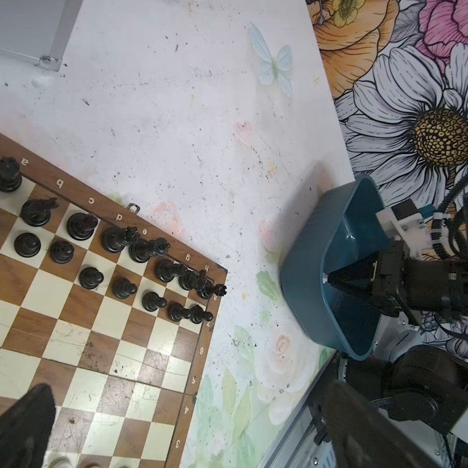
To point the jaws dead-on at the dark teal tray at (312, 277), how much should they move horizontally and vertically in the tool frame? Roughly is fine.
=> right 15 cm and down 10 cm
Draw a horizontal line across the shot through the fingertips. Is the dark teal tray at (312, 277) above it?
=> yes
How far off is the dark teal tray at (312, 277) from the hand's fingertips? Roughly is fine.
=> 28 cm
